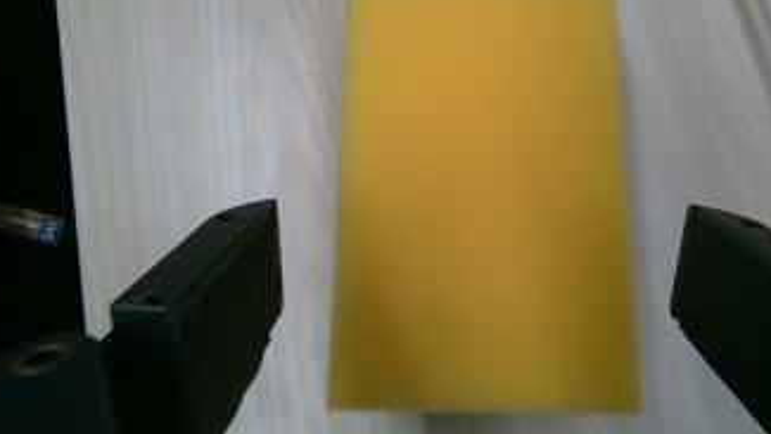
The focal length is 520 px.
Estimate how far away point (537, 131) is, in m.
0.12
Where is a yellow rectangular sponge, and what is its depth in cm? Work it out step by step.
Pixel: (485, 283)
Endpoints: (340, 188), (625, 188)
Apparent span = 625 - 340 = 285 px
True span ≈ 6.8 cm
Depth = focal length * true span / apparent span = 520 * 6.8 / 285 = 12.4 cm
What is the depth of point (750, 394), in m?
0.07
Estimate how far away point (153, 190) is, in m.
0.16
